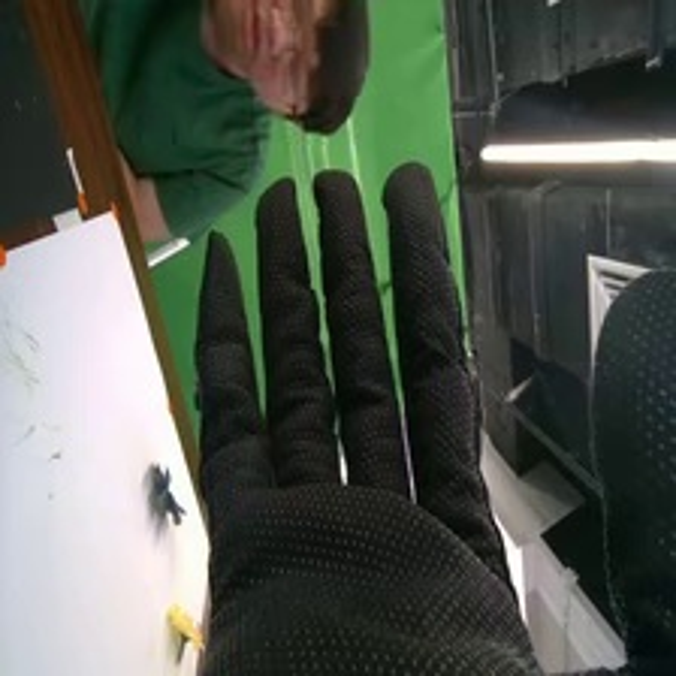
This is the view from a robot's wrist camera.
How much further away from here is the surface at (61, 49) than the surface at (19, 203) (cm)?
9.8
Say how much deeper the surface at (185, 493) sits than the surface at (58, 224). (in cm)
14.5
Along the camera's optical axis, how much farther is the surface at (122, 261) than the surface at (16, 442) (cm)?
17.5
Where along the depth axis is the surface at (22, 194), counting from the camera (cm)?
24.6
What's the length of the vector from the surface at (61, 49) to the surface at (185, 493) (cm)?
29.7
